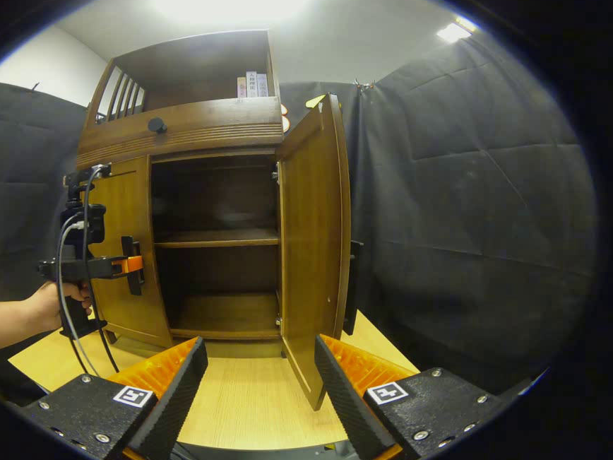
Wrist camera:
Q: Distance of point (399, 197) from the lens? No need to be exact.
A: 926 mm
Q: Work out how far point (423, 362) is from the camera's viewpoint. No need to be exact.
A: 716 mm
Q: Is the gap between the camera and point (234, 387) smaller than 300 mm?
A: no
Q: I want to know how far point (266, 386) is from the camera. No need to be exact.
A: 420 mm
Q: camera to point (430, 334) distance pls
No need to be exact.
A: 728 mm
Q: Looking from the camera, how much further away is point (239, 364) than point (337, 113)? No need to be exact.
A: 297 mm
